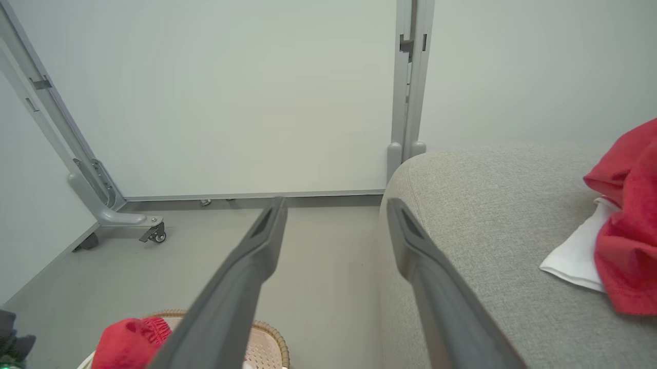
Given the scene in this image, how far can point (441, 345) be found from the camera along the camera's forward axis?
58mm

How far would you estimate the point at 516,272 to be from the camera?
0.21 meters

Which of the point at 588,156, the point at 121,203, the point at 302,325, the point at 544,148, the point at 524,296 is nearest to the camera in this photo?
the point at 524,296

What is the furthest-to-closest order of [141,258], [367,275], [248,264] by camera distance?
[141,258]
[367,275]
[248,264]

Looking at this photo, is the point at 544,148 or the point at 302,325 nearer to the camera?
the point at 544,148

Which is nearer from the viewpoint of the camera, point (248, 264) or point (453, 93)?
point (248, 264)

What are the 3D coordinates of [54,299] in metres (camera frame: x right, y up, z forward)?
(-0.744, -0.316, 0.645)

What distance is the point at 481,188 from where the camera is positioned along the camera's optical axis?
0.31 metres

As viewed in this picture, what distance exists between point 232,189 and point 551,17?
3.113 feet

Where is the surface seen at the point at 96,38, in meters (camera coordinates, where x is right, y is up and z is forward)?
(-0.589, 0.371, 0.610)

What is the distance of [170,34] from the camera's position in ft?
1.96

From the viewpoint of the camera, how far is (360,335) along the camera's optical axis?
508 mm

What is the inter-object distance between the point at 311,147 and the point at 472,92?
44.2 cm

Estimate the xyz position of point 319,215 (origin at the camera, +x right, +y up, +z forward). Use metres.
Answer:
(-0.028, -0.106, 0.839)

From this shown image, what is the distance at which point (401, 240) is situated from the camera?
8.8 cm

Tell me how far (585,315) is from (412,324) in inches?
5.09

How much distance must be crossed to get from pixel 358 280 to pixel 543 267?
1.502 ft

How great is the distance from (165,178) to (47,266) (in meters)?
0.37

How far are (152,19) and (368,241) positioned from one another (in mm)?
785

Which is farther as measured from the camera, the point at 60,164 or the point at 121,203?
the point at 121,203

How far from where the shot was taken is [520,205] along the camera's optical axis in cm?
26.9

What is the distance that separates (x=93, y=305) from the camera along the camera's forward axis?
0.62m

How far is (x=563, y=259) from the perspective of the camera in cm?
20.0
